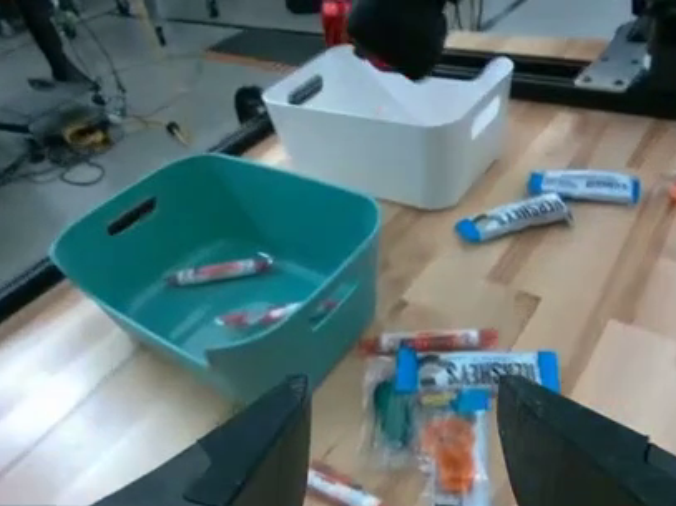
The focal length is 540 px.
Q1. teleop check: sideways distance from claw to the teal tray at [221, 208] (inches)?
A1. 4.7 to the left

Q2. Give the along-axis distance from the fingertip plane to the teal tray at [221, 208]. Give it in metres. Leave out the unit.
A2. 0.337

